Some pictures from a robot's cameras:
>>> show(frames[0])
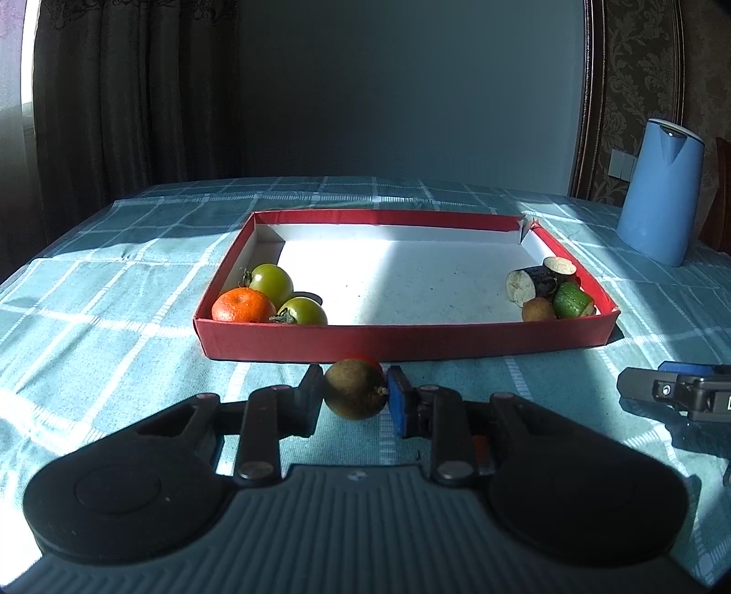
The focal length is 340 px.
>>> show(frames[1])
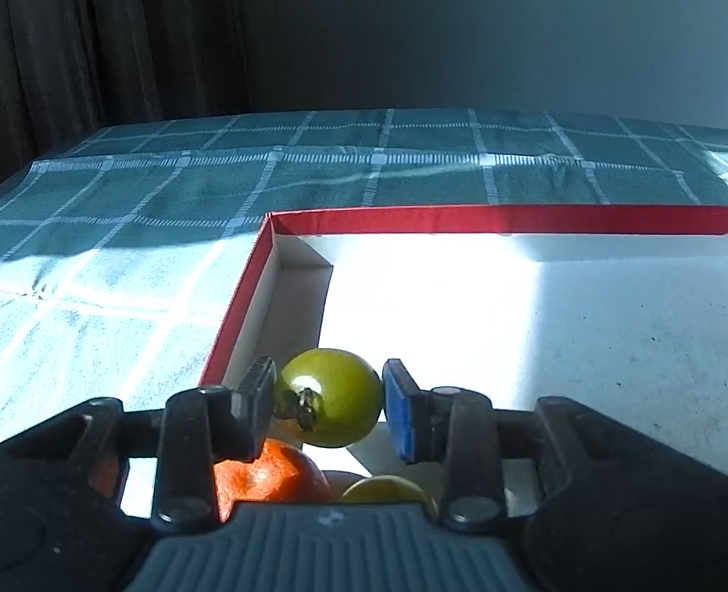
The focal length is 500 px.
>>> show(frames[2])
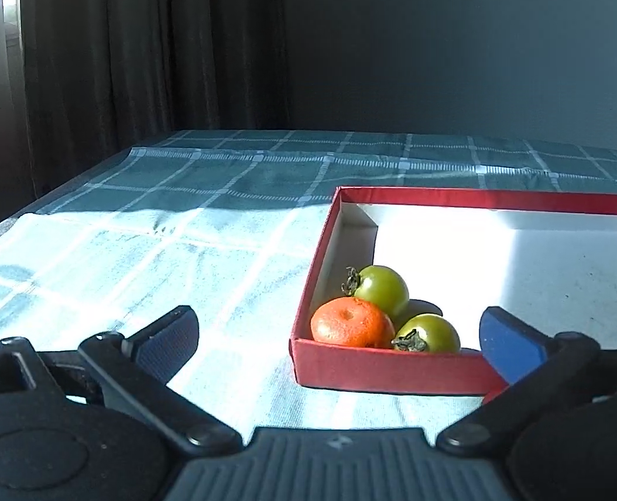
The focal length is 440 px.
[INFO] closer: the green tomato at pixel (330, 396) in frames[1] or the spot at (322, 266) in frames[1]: the green tomato at pixel (330, 396) in frames[1]
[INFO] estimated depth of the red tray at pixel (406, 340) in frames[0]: 20 centimetres
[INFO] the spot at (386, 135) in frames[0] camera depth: 110 centimetres
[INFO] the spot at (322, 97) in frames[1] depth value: 116 centimetres
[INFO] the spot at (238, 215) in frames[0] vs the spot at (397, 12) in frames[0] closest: the spot at (238, 215) in frames[0]
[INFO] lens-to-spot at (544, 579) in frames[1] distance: 5 centimetres
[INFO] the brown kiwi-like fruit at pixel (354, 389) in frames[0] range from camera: 14 centimetres
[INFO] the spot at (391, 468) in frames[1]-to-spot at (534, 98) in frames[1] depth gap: 82 centimetres
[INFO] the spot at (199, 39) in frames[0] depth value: 85 centimetres
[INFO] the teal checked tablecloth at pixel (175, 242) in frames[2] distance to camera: 36 centimetres
